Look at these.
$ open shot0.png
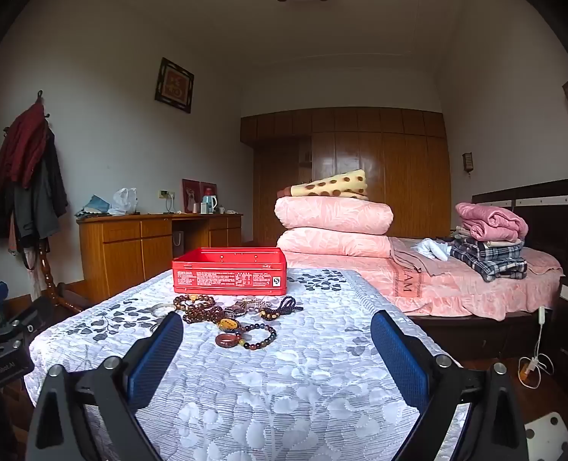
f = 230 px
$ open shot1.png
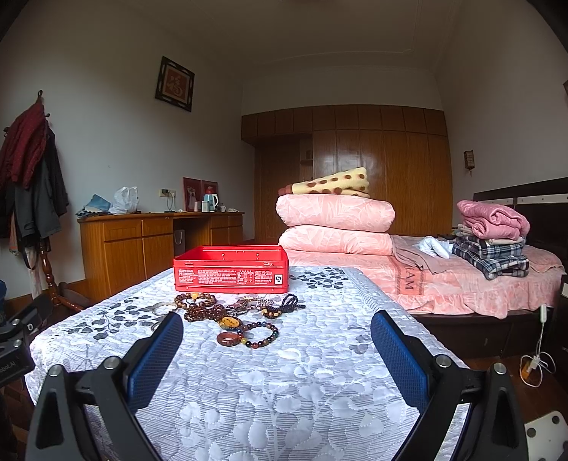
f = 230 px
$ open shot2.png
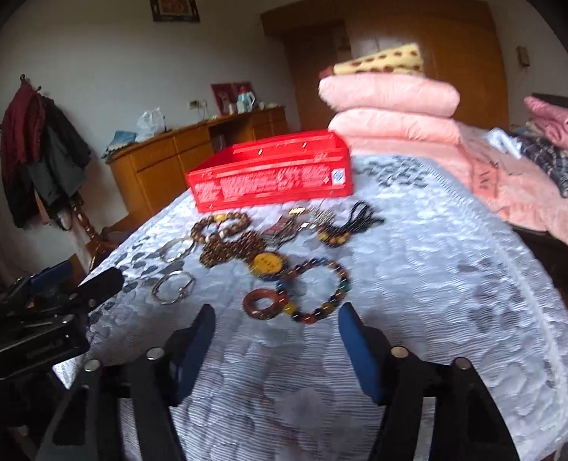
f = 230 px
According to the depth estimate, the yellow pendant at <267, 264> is 20 centimeters from the camera.
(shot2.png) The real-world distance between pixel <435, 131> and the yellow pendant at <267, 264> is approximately 100 centimeters.
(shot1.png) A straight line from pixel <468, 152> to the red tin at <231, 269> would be 330 centimeters long.
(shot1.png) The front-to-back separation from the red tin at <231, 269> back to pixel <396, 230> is 295 centimeters.
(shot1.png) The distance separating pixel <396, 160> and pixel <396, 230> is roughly 112 centimeters.
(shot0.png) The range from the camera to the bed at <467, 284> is 80 centimeters.
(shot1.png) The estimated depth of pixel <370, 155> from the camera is 345 centimeters.
